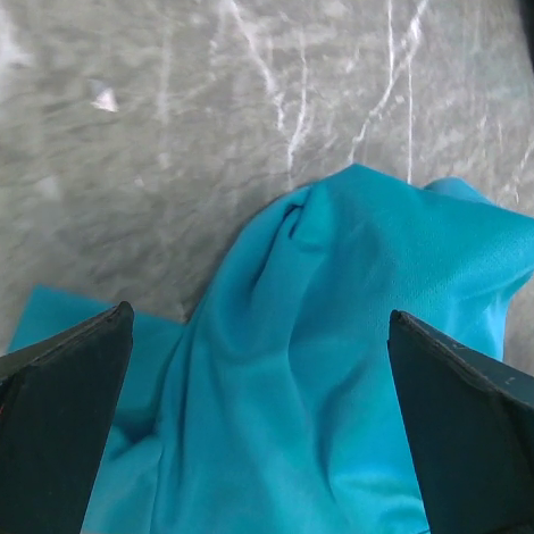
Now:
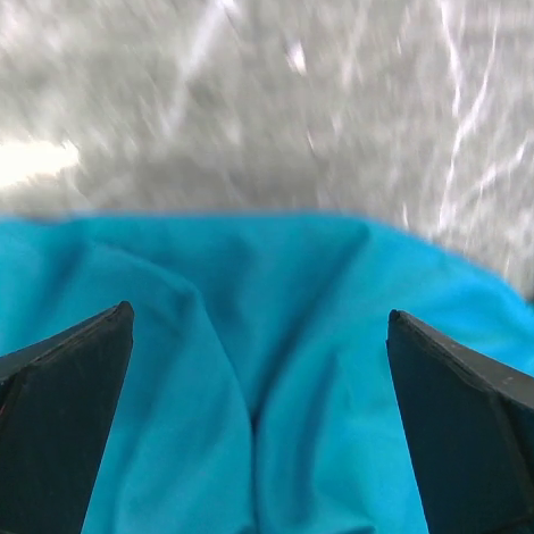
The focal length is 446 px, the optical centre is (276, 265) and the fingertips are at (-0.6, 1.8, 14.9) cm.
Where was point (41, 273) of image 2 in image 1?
out of view
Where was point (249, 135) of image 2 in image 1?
[68, 187]
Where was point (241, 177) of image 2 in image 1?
[68, 232]
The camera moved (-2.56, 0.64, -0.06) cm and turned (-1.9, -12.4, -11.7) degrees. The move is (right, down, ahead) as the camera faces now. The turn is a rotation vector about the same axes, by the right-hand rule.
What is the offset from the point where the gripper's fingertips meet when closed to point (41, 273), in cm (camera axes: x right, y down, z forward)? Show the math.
In image 1: out of view, so can't triangulate
Depth ≈ 17.6 cm
Right of the camera = (x - centre x) * depth / focal length = (41 - 276) * 17.6 / 446 = -9.3 cm
Down from the camera = (y - centre y) * depth / focal length = (273 - 265) * 17.6 / 446 = 0.3 cm
Offset = (right, down, depth) - fingertips = (-9.3, 0.3, 17.6) - (-0.6, 1.8, 14.9) = (-8.7, -1.5, 2.7) cm
Between the fingers? no
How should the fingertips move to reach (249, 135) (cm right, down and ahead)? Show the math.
In image 1: (68, 187)
Lens distortion: small
Without the rotation = (68, 187) rotated by (1.9, 12.4, 11.7) degrees = (194, 149)
Shift in x = 194 - 249 = -55 px
Pixels from centre = 194 - 276 = -82 px
Depth = (focal length * move right - pixels from centre * move ahead) / shift = (446 * (-2.56) - (-82) * (-0.06)) / (-55) = (-1141.76 - 4.92) / (-55) = -1146.68 / (-55) = 20.8 cm
Right of the camera = (x - centre x) * depth / focal length = (249 - 276) * 20.8 / 446 = -1.3 cm
Down from the camera = (y - centre y) * depth / focal length = (135 - 265) * 20.8 / 446 = -6.1 cm
Offset = (right, down, depth) - fingertips = (-1.3, -6.1, 20.8) - (-0.6, 1.8, 14.9) = (-0.7, -7.9, 5.9) cm
Between the fingers? no
